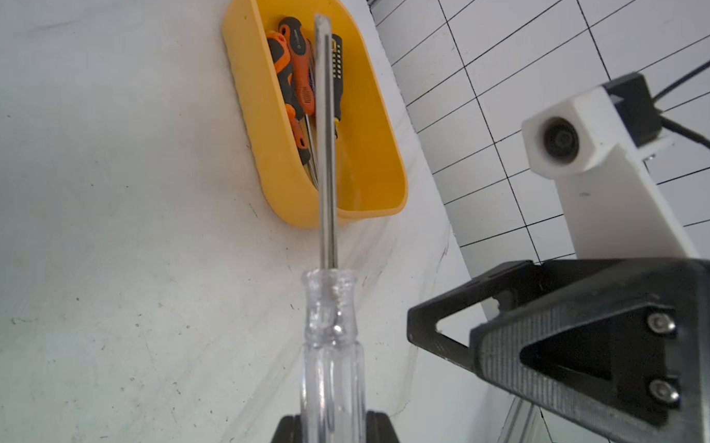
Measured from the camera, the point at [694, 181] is 48cm away.
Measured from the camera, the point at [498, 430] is 51cm away.
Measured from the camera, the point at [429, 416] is 40cm away.
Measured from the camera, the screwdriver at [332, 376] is 7cm away.
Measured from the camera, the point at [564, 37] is 54cm away.
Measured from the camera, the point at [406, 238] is 48cm away.
